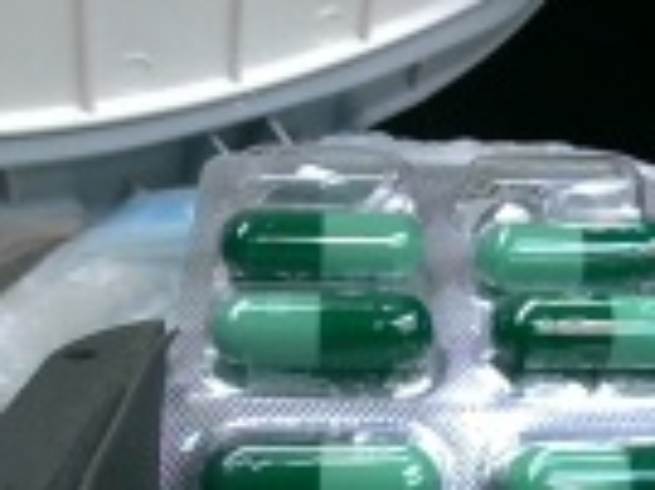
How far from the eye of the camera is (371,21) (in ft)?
0.78

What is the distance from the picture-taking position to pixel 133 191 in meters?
0.23

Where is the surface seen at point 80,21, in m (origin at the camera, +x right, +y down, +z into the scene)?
(-0.044, -0.040, 0.195)

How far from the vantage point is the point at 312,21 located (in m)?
0.23

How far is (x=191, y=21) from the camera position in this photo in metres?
0.21

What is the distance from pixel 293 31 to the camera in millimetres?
226

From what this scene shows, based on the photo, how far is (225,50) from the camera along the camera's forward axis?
0.22 meters

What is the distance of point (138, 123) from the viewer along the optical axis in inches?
8.45

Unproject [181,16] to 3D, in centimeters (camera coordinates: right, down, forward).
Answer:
(-2.8, -4.3, 20.7)

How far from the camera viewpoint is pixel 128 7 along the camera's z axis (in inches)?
7.81

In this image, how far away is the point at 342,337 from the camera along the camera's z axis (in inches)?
3.99
